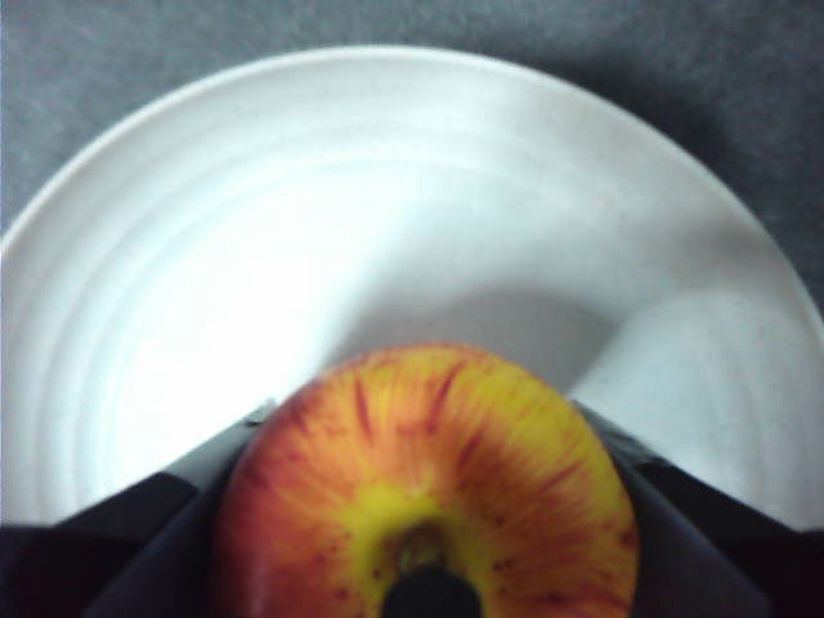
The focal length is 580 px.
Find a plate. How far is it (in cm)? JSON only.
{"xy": [323, 245], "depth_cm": 14.5}
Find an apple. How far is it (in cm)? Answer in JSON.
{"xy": [425, 477], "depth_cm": 8.3}
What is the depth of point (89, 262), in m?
0.138
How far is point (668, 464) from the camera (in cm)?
10.3
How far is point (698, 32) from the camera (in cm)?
13.7
